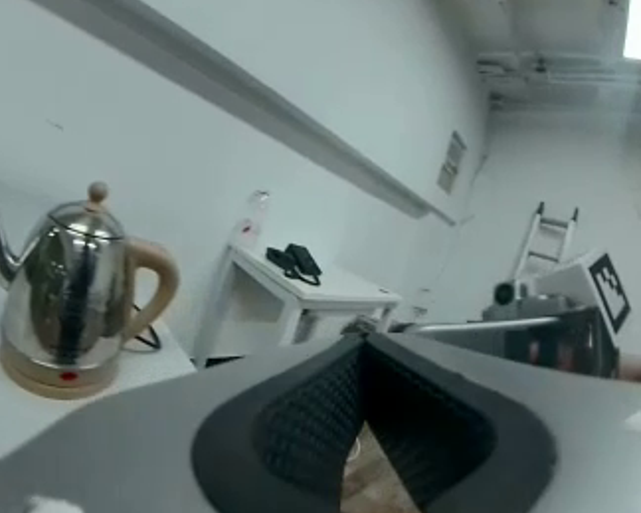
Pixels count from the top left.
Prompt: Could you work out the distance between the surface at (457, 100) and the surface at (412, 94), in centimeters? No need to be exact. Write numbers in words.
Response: Seventy-eight centimetres.

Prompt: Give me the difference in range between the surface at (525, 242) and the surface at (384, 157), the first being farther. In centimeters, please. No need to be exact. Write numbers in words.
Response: Sixty-eight centimetres.

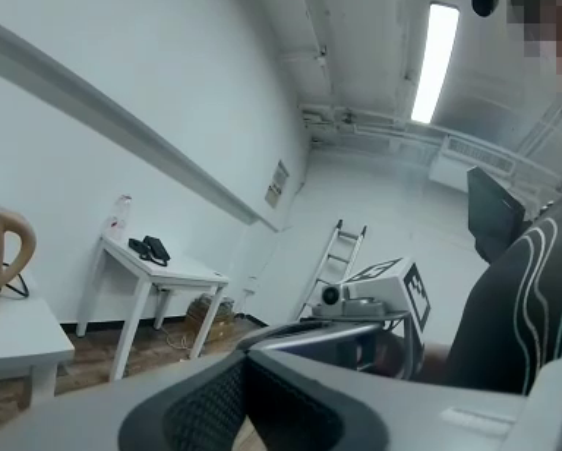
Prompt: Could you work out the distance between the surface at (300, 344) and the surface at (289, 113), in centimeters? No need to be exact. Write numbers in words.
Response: Two hundred eighty-one centimetres.

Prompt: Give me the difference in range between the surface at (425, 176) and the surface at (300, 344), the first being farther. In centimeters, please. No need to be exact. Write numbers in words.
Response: Two hundred ninety-three centimetres.

